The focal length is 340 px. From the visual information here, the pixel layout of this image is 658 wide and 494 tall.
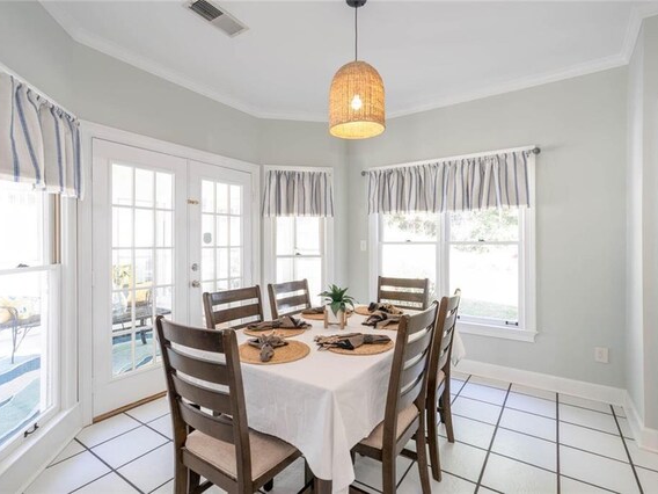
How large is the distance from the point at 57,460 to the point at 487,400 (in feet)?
9.92

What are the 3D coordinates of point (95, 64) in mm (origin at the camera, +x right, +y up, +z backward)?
(-1705, 1332, -2481)

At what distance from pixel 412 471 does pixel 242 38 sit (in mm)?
3049

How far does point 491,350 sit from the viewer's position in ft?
10.9

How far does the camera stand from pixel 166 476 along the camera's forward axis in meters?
1.90

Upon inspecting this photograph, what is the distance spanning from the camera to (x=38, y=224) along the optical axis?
6.92ft

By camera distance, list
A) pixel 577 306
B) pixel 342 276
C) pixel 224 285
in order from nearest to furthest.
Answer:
1. pixel 577 306
2. pixel 224 285
3. pixel 342 276

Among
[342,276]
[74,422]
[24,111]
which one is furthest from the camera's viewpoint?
[342,276]

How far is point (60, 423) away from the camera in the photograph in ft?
7.06

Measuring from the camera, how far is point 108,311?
2595 mm

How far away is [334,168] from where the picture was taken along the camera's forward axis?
405cm

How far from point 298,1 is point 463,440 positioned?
2.97 metres

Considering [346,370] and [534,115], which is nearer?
[346,370]

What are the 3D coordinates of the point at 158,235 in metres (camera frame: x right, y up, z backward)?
(-1.45, 0.09, -2.90)

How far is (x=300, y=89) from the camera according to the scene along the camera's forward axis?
11.0 ft

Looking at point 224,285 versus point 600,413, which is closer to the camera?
point 600,413

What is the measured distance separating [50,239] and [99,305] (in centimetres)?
60

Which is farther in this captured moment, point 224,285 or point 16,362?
point 224,285

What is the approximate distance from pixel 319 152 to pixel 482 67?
1819 mm

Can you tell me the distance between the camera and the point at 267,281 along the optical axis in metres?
3.81

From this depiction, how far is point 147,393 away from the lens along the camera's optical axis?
2.83 meters

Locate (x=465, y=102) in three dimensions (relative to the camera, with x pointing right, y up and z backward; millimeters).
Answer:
(1338, 1424, -3420)

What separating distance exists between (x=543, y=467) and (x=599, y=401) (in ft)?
4.11
